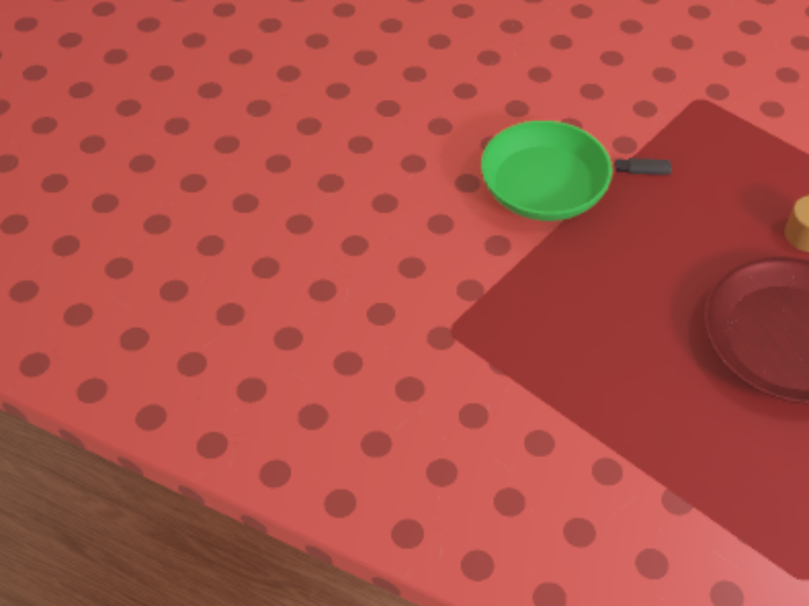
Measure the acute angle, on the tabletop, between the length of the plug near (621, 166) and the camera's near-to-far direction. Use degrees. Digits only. 83
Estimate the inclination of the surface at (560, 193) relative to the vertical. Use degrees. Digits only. 90
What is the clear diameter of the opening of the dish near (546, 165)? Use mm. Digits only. 109
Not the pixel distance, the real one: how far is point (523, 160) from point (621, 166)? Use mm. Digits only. 89
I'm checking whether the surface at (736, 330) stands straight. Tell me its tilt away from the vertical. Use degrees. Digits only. 87
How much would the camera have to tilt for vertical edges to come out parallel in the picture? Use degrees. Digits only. 52
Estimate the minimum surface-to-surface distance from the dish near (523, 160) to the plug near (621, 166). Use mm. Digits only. 13
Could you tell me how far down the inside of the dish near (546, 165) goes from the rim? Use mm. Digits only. 20
